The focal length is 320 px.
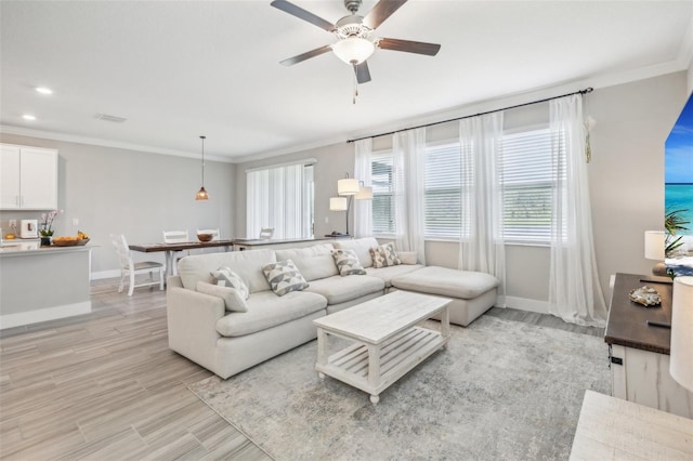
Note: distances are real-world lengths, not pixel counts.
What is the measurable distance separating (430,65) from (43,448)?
4.09m

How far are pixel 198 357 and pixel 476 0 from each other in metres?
3.44

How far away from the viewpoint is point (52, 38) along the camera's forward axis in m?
2.67

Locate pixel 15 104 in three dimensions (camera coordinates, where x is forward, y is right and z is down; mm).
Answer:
(4234, -4418, -1685)

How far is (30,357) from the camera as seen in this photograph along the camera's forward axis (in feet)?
9.21

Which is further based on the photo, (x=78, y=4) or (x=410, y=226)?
(x=410, y=226)

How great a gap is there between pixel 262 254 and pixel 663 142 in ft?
14.0

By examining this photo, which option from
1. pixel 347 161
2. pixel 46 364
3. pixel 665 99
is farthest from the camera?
pixel 347 161

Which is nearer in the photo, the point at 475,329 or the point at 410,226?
the point at 475,329

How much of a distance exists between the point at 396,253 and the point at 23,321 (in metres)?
4.73

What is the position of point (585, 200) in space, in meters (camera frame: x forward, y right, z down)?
(3.58, 2.69, -0.34)

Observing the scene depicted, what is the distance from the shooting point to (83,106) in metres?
4.32

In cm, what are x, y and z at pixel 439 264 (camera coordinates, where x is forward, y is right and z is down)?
(486, 142, 52)

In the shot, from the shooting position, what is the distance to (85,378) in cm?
246

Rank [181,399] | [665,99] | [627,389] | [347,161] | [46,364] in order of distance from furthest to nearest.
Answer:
[347,161] > [665,99] > [46,364] > [181,399] > [627,389]

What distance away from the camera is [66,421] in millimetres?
1952

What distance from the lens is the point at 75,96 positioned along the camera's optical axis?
3963mm

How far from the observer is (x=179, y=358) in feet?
9.18

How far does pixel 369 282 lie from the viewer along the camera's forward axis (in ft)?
12.6

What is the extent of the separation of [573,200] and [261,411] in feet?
12.6

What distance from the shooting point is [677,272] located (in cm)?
242

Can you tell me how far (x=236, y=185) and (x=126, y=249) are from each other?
12.7ft

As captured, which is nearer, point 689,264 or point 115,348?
point 689,264
